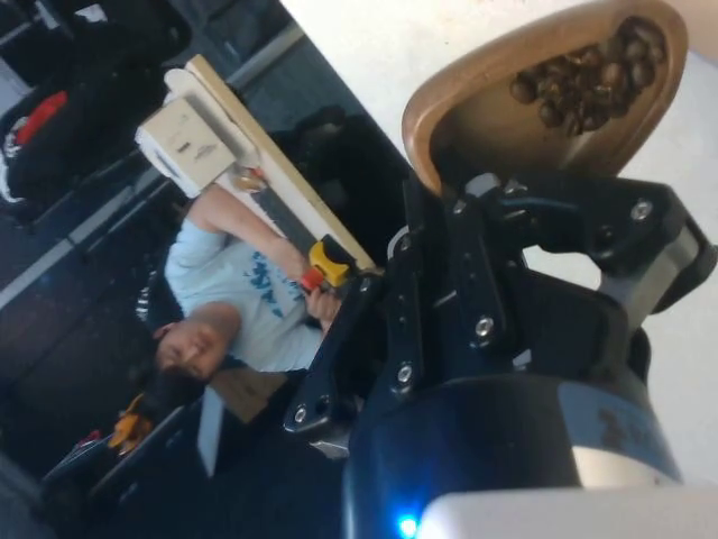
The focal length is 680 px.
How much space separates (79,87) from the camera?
2.318m

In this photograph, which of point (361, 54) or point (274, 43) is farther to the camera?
point (274, 43)

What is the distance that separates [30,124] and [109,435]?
4.882 feet

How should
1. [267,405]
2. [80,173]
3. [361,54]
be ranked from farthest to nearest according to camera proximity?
[267,405] → [80,173] → [361,54]

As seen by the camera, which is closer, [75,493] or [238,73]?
[238,73]

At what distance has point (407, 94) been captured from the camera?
59.0 centimetres

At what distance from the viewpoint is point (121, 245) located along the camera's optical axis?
439.5cm

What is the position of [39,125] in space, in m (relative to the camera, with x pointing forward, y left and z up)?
(2.285, 1.069, 0.520)

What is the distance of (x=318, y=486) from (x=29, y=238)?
2636mm

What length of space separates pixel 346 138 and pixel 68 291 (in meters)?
3.451

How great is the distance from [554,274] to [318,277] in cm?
75.6

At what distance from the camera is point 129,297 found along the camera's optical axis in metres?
4.451

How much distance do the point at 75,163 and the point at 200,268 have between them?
2.797 feet

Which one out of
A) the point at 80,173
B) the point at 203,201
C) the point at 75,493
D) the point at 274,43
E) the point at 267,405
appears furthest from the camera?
the point at 75,493

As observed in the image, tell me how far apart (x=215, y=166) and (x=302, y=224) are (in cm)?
25.0

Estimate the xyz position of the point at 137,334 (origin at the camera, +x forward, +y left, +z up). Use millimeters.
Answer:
(4491, 1471, -342)

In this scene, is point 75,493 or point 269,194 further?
point 75,493

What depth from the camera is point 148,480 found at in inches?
151.33

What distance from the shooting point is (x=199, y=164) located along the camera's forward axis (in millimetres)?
1216

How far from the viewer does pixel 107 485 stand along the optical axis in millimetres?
4172

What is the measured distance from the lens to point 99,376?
4.462m

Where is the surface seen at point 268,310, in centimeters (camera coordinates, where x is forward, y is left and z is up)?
(192.8, 26.4, -8.1)

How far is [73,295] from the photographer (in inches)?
172.32
